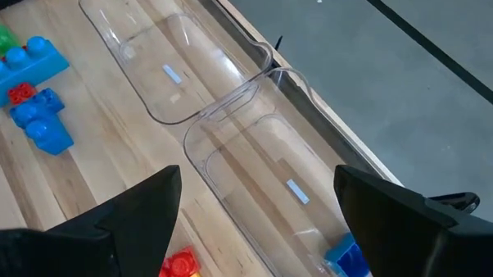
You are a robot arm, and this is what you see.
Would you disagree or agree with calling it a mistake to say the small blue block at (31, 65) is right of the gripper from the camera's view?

agree

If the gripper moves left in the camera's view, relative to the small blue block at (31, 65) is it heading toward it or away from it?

toward it

